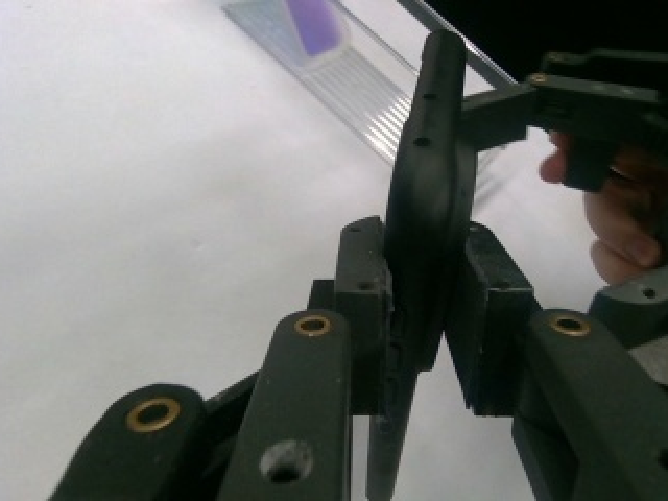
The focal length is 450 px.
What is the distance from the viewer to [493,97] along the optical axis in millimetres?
182

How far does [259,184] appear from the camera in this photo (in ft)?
0.962

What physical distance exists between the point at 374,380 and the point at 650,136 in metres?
0.158

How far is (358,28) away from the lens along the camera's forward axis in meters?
0.442

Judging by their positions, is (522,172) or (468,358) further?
(522,172)

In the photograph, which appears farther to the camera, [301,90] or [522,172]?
[522,172]

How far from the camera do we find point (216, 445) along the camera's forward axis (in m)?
0.065

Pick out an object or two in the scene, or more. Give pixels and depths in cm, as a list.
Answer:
- thin case (428,188): 8.3 cm

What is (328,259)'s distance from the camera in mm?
281

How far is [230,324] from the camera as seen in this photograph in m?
0.235

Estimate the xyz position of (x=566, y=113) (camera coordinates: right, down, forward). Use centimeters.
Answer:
(9.6, -5.7, 18.0)

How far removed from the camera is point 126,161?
266 millimetres

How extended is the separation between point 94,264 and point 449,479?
8.22 inches

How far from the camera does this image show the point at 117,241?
0.780ft

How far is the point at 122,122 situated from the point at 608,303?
27.4cm

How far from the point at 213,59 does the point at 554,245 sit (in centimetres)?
31.3

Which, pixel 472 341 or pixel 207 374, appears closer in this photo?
pixel 472 341

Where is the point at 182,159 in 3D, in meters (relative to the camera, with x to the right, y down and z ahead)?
(-0.091, -0.055, 0.281)
